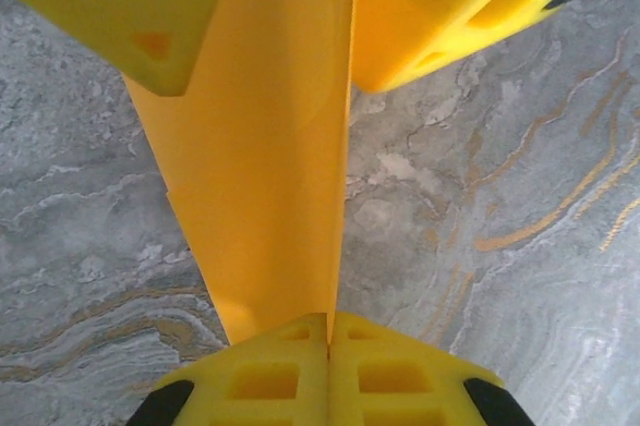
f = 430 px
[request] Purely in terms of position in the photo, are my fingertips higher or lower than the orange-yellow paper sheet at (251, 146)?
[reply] lower
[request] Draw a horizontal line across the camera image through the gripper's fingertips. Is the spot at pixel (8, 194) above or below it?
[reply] above
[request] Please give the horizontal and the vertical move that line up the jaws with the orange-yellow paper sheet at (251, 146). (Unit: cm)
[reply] 1.9 centimeters to the left; 3.2 centimeters up
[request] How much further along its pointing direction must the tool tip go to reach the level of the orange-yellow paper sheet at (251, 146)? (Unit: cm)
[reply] 3.3 centimeters
